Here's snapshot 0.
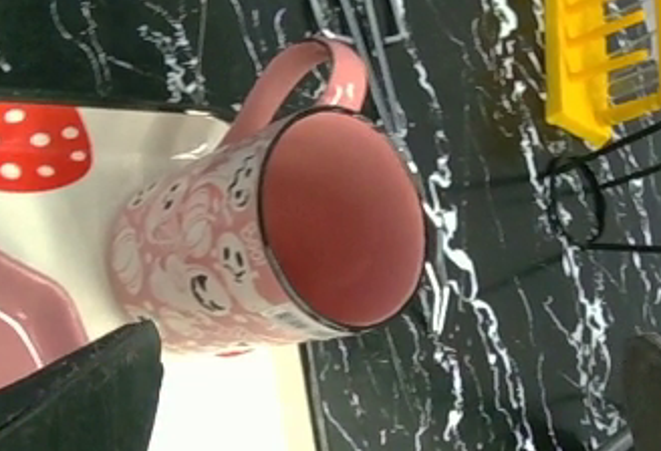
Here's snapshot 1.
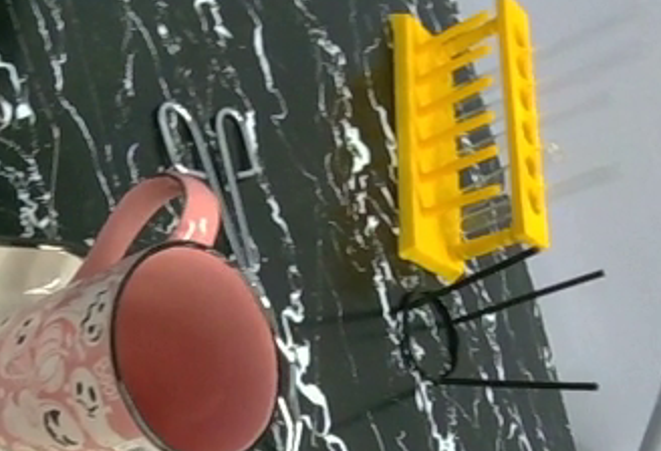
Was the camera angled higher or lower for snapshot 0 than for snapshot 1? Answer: lower
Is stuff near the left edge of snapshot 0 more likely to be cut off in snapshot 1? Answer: yes
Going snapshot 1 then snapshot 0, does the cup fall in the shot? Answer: no
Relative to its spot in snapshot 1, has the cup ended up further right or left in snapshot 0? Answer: right
